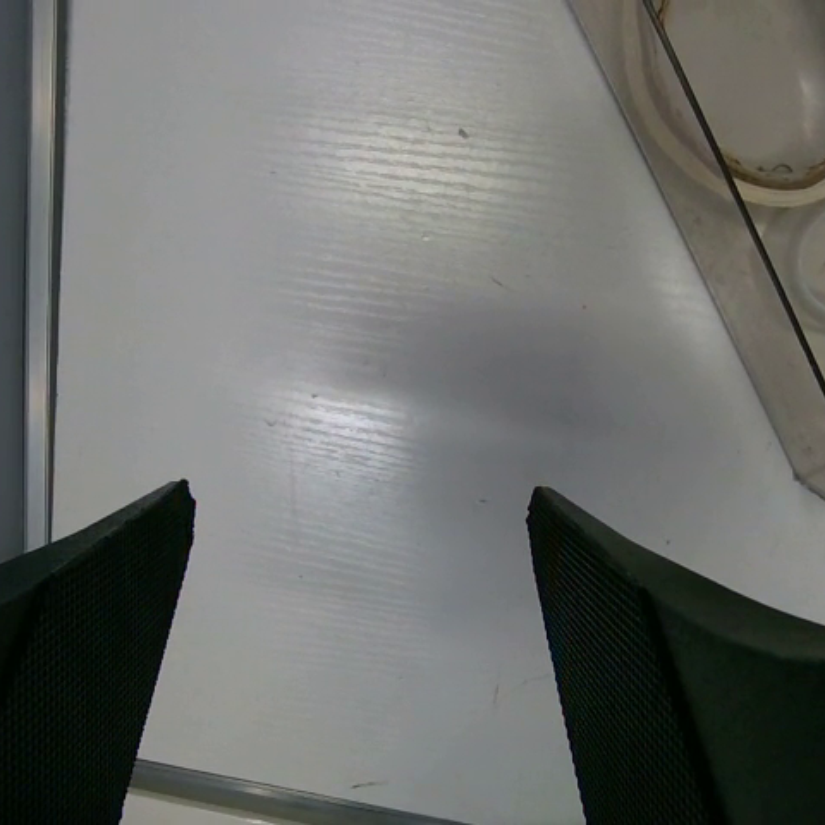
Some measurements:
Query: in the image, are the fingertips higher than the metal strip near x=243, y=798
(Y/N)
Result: Y
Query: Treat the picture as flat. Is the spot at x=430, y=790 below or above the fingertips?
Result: below
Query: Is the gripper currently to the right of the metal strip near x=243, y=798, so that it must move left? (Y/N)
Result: Y
